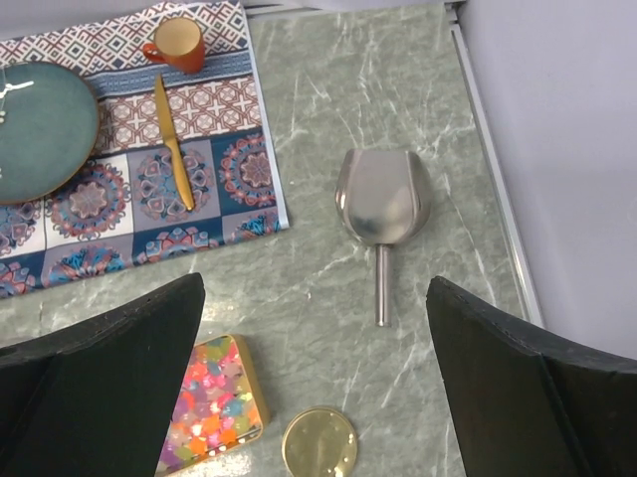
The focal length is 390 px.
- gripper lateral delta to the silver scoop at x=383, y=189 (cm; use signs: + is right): +7.9
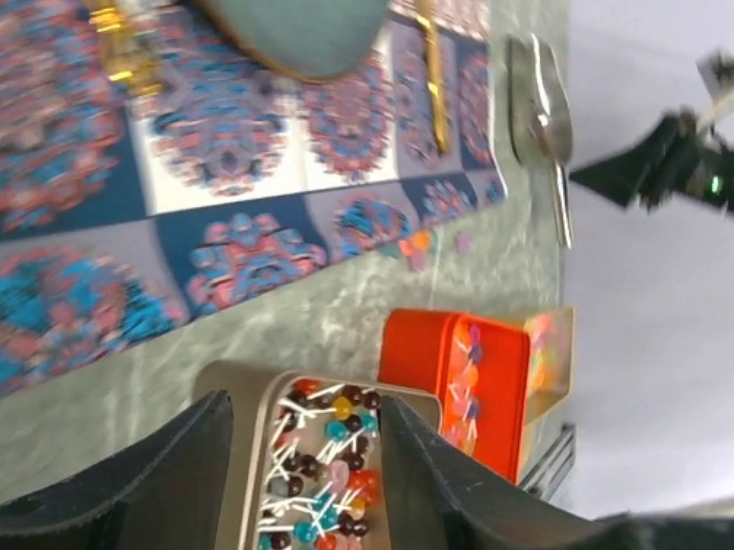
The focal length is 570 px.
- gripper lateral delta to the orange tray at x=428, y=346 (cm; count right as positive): +7.8
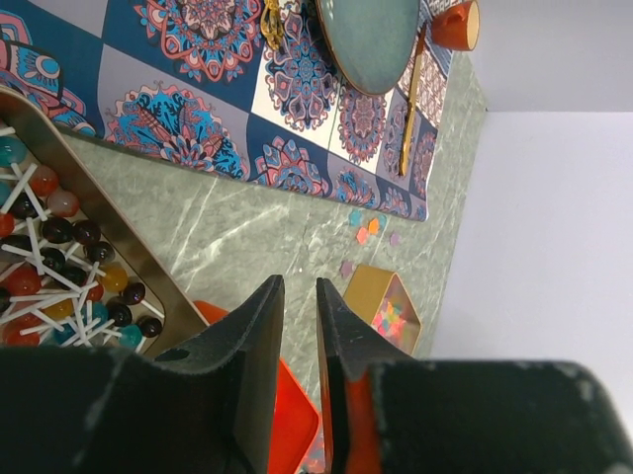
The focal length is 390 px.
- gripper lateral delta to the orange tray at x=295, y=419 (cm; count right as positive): -1.4
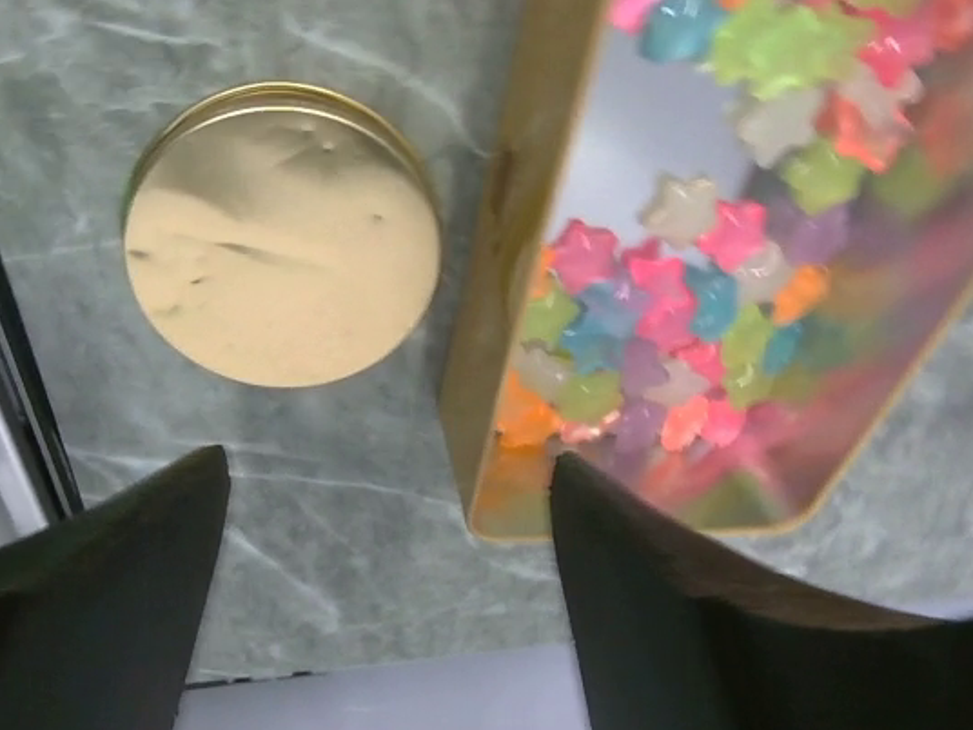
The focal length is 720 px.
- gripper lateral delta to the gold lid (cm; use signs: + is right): -2.7
